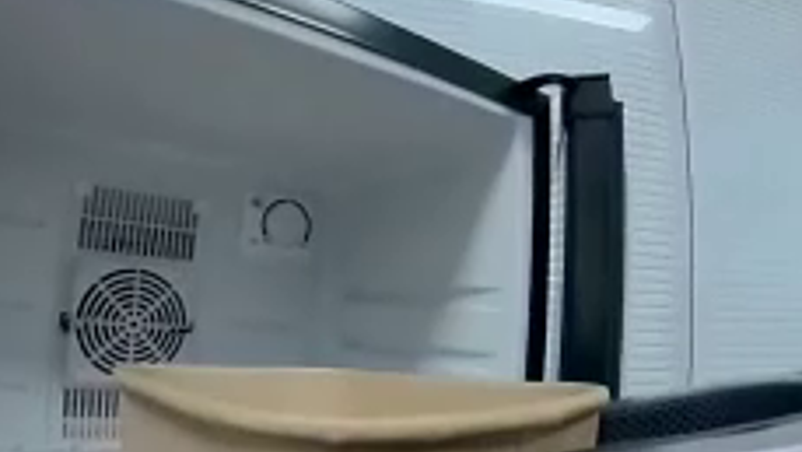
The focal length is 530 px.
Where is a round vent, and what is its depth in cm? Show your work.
Location: (131, 317)
Opposite edges: (71, 326), (182, 311)
Size in pixels = √((182 − 71)² + (326 − 311)²) = 112 px
True size ≈ 8.2 cm
Depth = focal length × true size ÷ size in pixels = 530 × 8.2 ÷ 112 = 38.8 cm
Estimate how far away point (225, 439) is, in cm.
9.4
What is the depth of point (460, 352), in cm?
34.0
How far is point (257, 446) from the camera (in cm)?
9.0
